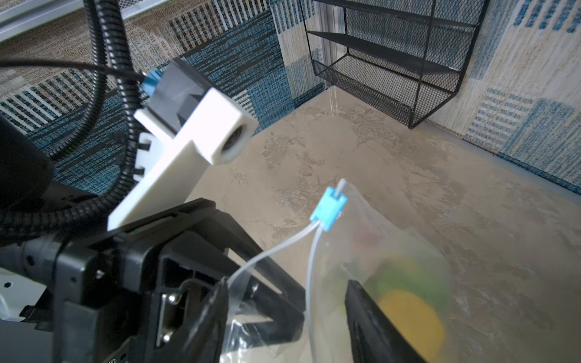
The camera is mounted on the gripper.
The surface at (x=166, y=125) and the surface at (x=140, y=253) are 58mm apart.
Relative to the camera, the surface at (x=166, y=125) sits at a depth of 102mm.
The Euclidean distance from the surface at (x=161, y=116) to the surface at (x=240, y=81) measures 553mm.
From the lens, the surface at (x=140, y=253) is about 92mm away.
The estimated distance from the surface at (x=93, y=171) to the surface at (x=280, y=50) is 599mm.
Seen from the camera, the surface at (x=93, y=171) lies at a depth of 537mm.
